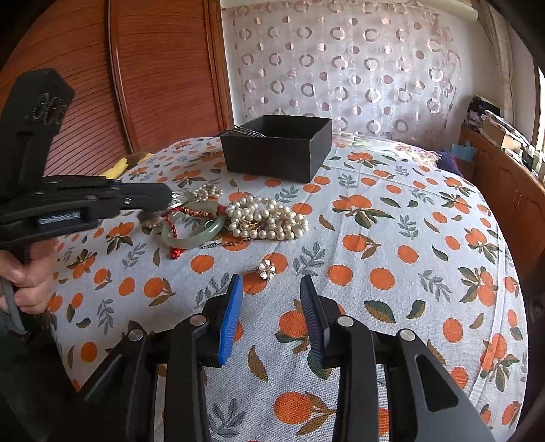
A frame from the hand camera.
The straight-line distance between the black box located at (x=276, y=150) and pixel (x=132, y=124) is 89.0 cm.
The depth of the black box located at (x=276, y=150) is 24.0 cm.
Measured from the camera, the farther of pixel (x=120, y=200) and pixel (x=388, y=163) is pixel (x=388, y=163).
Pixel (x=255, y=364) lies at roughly 10.8 cm from the camera.
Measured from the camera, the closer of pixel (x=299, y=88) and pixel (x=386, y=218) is pixel (x=386, y=218).
